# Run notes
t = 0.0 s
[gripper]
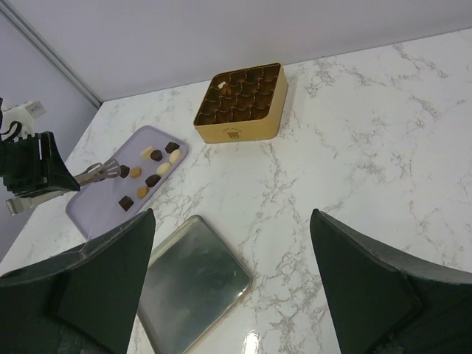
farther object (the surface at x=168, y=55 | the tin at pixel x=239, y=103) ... surface at x=168, y=55
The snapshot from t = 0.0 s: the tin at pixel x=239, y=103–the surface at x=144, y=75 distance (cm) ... 42
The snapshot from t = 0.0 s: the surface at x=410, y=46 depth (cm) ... 60
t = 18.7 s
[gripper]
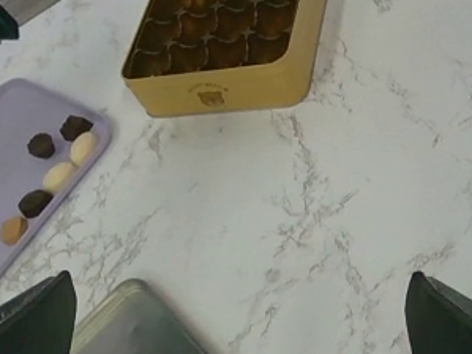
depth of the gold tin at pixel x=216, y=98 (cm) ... 60
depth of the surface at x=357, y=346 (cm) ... 43
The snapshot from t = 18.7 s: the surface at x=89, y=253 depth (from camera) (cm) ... 58
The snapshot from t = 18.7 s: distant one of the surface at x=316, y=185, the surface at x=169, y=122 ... surface at x=169, y=122
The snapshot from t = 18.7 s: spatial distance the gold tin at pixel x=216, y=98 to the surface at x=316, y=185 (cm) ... 14
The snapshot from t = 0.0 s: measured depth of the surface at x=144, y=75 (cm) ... 89
